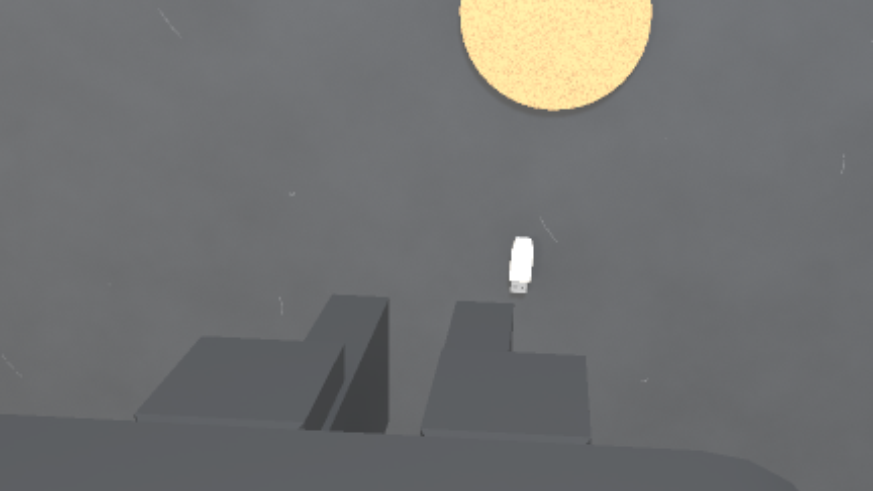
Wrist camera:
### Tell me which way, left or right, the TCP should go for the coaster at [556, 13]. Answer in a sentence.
I'd say right.

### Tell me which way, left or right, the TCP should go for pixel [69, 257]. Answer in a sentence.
I'd say left.

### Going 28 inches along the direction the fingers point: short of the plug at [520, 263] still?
Nope.

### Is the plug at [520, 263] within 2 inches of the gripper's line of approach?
Nope.

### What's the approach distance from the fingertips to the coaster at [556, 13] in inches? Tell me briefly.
11.7 inches.

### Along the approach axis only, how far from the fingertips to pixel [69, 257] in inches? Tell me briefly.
Close to 11.8 inches.

